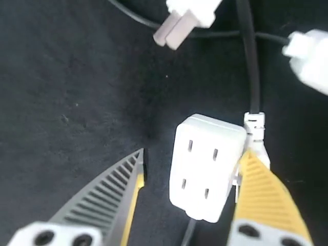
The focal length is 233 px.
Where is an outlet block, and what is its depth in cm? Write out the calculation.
Position in the image: (207, 166)
Opposite edges: (187, 215), (215, 119)
Span in pixels = √((215 - 187)² + (215 - 119)²) = 100 px
Actual span ≈ 5.2 cm
Distance = focal length · actual span / span in pixels = 233 · 5.2 / 100 = 12.1 cm
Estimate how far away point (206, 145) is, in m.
0.107
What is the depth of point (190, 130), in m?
0.108
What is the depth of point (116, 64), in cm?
11.6
